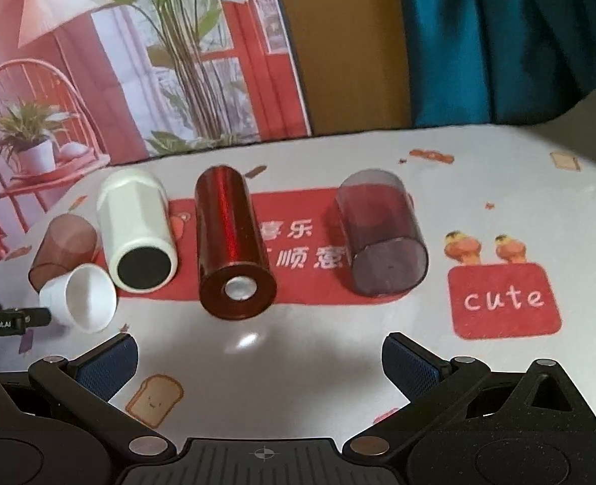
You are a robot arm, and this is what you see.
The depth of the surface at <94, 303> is 33.8 cm.
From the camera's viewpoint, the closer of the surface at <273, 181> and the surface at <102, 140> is the surface at <273, 181>.
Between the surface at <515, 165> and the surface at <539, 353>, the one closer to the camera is the surface at <539, 353>.
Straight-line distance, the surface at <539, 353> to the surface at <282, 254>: 25.3 cm.
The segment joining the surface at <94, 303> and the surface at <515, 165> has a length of 51.0 cm.
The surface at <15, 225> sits 98.3 cm from the camera.
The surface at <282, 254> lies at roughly 37.3 cm from the camera.
